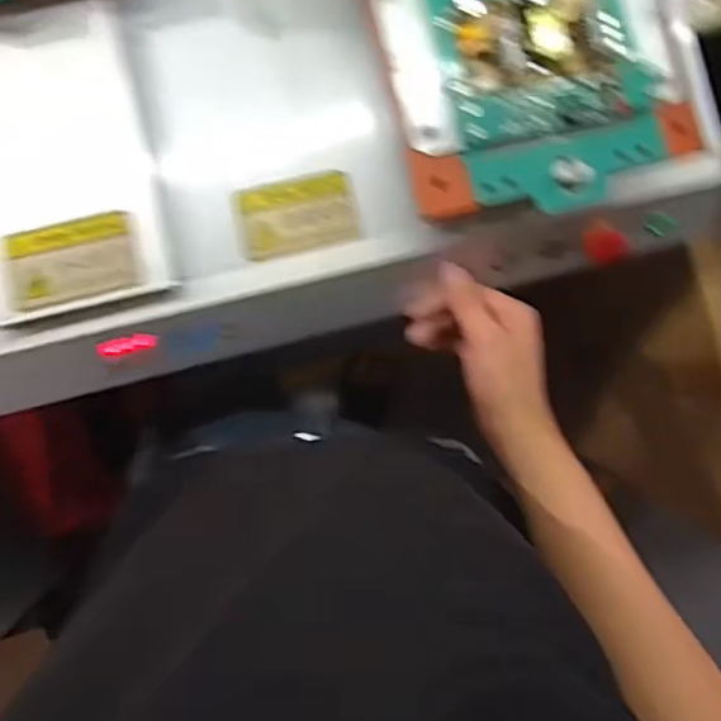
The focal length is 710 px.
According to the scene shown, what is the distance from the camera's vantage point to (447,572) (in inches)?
14.17

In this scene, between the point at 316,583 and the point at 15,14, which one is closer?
the point at 316,583

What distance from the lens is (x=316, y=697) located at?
1.121 feet

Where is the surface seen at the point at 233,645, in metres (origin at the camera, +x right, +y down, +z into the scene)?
(-0.054, 0.123, 0.335)

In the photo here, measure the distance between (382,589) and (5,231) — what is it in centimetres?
32.9

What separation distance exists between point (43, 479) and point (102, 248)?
556 mm

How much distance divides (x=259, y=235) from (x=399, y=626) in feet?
0.90

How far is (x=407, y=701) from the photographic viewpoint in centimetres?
34.5

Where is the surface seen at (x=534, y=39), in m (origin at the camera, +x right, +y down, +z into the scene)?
(0.111, -0.203, 0.426)

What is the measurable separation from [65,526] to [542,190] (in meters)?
0.77

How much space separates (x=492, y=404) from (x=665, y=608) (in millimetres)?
162

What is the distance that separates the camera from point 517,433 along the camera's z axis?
493 mm

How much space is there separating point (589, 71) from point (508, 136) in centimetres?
6.9

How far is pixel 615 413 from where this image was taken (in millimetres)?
988

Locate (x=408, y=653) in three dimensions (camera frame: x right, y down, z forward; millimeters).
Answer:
(24, 134, 351)

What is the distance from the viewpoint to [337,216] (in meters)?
0.51

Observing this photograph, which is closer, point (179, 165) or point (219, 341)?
point (179, 165)

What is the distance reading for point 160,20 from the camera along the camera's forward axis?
47.5 cm

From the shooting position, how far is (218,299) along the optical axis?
19.76 inches

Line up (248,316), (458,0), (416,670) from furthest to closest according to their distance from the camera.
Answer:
(248,316)
(458,0)
(416,670)

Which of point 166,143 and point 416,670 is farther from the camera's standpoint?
point 166,143

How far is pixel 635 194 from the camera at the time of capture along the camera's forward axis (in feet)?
1.77

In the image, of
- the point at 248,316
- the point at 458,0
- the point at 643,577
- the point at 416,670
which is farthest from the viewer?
the point at 248,316
